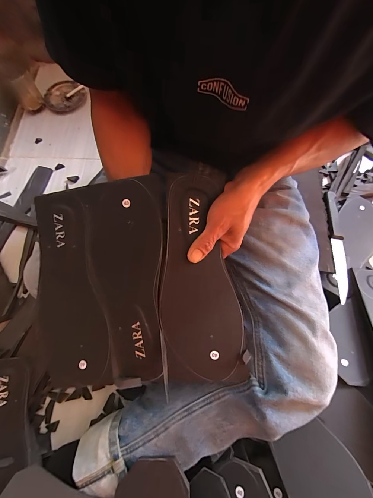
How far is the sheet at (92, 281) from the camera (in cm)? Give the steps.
Opposite edges: (100, 183), (103, 385)
Actual size ≈ 26.3 cm
Size in pixels = √((103 - 100)² + (385 - 183)²) = 202 px
Focal length ≈ 230 px
Depth = focal length · actual size / size in pixels = 230 · 26.3 / 202 = 29.9 cm
